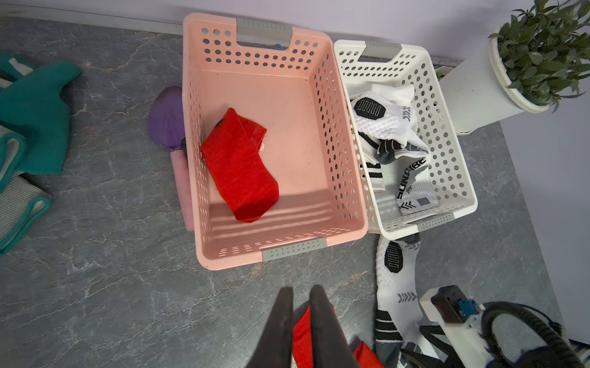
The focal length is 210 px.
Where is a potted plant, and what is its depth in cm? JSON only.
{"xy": [531, 62], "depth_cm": 33.2}
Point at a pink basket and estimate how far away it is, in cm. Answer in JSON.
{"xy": [281, 87], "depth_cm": 37.2}
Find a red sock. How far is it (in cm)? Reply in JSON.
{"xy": [246, 184], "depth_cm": 29.6}
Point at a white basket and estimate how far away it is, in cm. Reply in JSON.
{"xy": [408, 67], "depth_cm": 41.5}
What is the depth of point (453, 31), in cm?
48.4
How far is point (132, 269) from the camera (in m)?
0.261
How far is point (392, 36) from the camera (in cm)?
47.0
